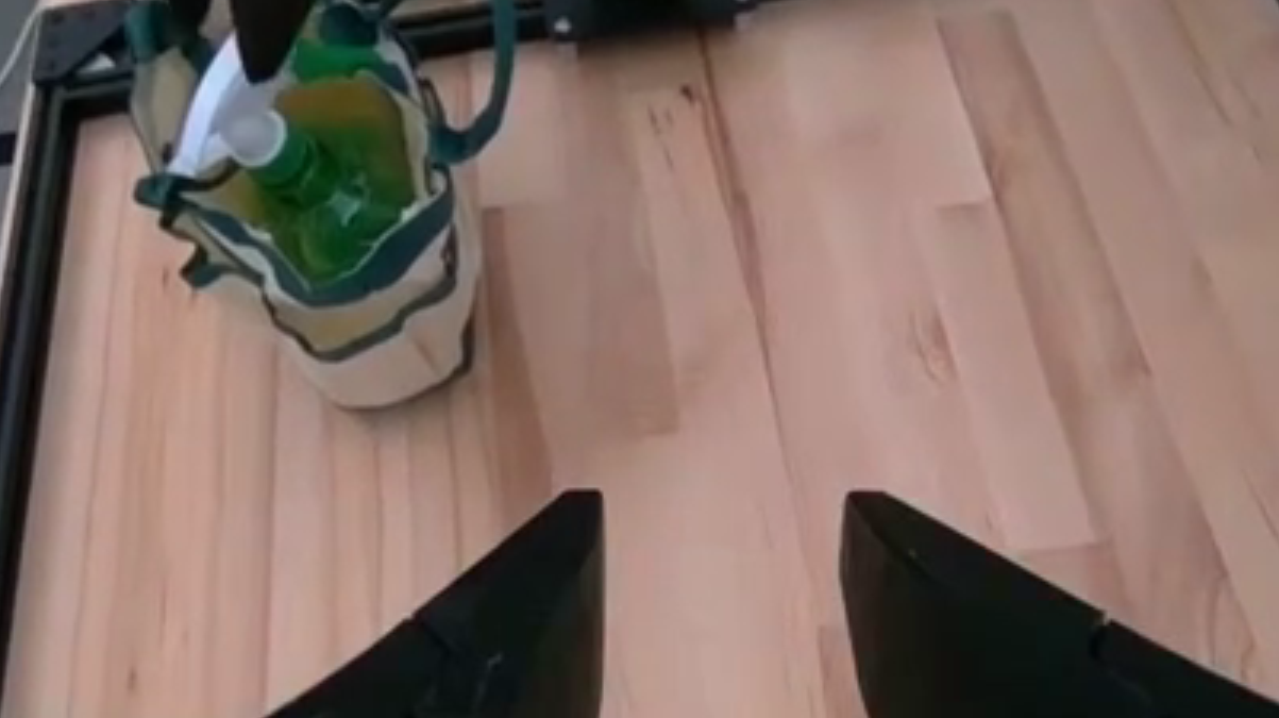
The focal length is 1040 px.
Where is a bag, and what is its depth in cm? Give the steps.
Position in the image: (377, 323)
Endpoints: (135, 190), (450, 177)
Size in pixels = √((450 - 135)² + (190 - 177)²) = 315 px
Real size ≈ 12.3 cm
Distance = focal length × real size / size in pixels = 1040 × 12.3 / 315 = 40.6 cm
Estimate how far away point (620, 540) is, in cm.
49.4
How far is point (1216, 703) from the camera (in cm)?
6.2
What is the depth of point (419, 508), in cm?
51.0
